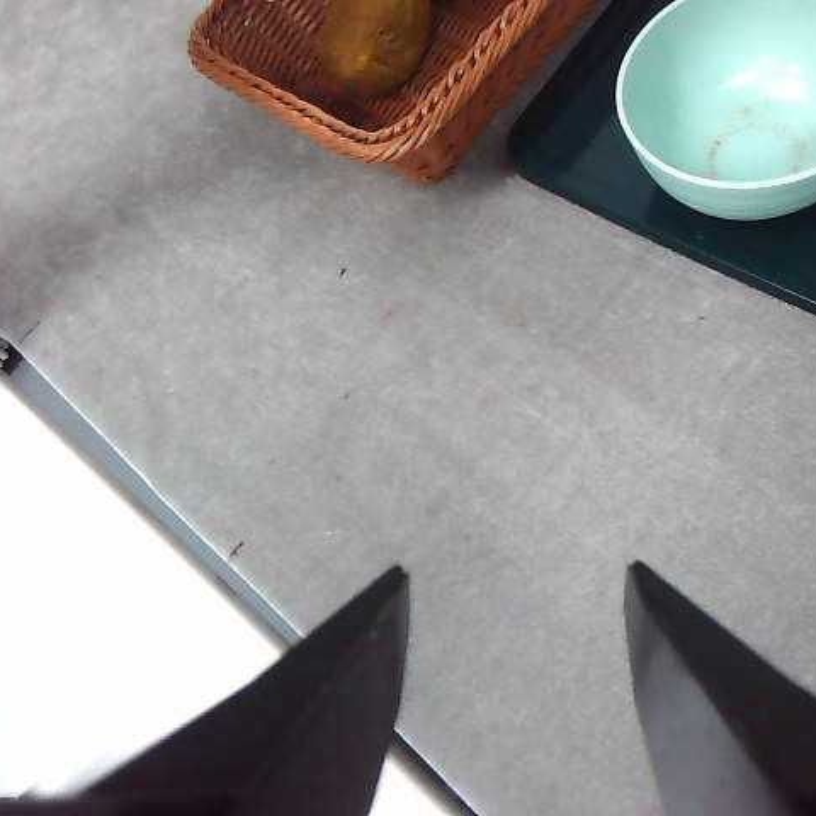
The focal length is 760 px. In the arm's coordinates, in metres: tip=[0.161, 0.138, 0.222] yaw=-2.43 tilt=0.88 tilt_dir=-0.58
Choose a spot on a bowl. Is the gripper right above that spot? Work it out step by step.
Bowl: pixel (762, 102)
Going straight down, the gripper lands at: (674, 710)
Gap right in the picture ~ 0.069 m
Gap up in the picture ~ 0.279 m
Picture right, in the arm's axes = (cos(yaw), sin(yaw)) = (cos(-2.43), sin(-2.43)) = (-0.757, -0.653)
Picture up, in the arm's axes = (-sin(yaw), cos(yaw)) = (0.653, -0.757)
Move = gap right * picture right + gap up * picture up = 0.069 * (-0.757, -0.653) + 0.279 * (0.653, -0.757) = (0.130, -0.256) m
Goal = tip + move = (0.161, 0.138) + (0.130, -0.256) = (0.291, -0.118) m
Distance to move = sqrt(0.130**2 + (-0.256)**2) = 0.287 m
Lined up (within 0.02 m)? 0.287 >= 0.02, so no
